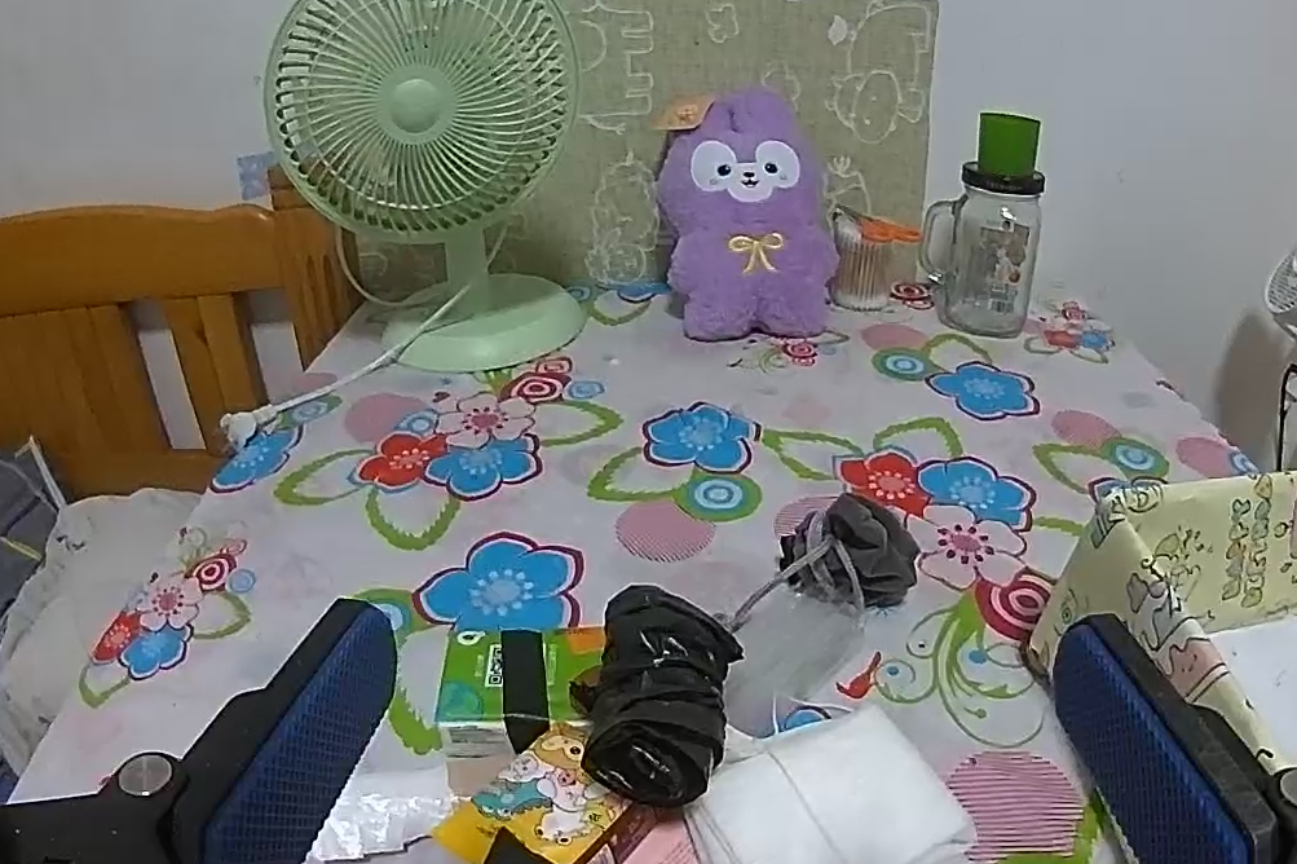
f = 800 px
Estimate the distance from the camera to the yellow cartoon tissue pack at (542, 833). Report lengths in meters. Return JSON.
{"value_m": 0.224}
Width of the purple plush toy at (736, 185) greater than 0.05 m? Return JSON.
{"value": true}
